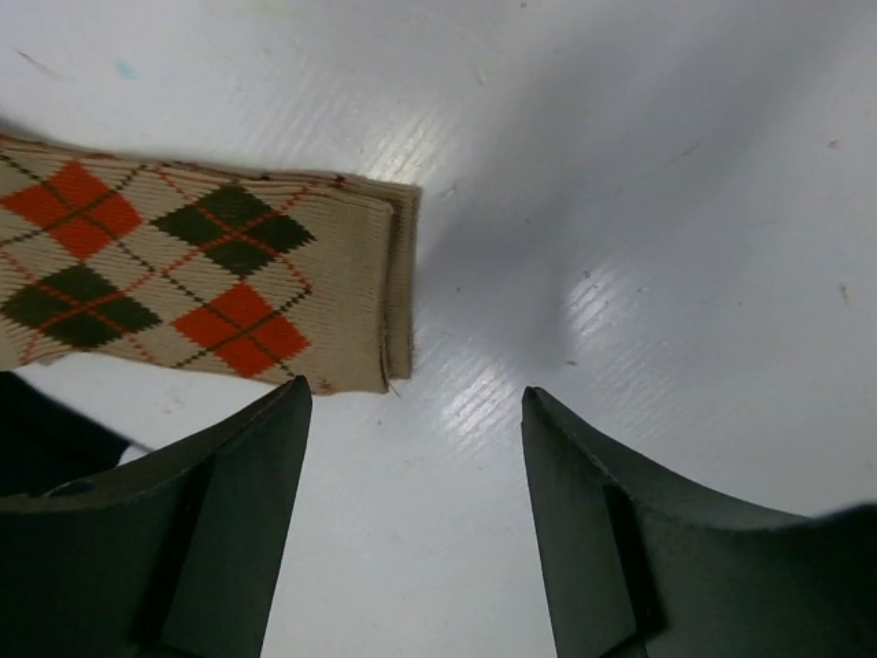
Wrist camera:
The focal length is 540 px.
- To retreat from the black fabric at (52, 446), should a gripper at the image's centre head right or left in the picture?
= right
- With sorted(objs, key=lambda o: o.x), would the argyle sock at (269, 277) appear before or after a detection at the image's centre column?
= before
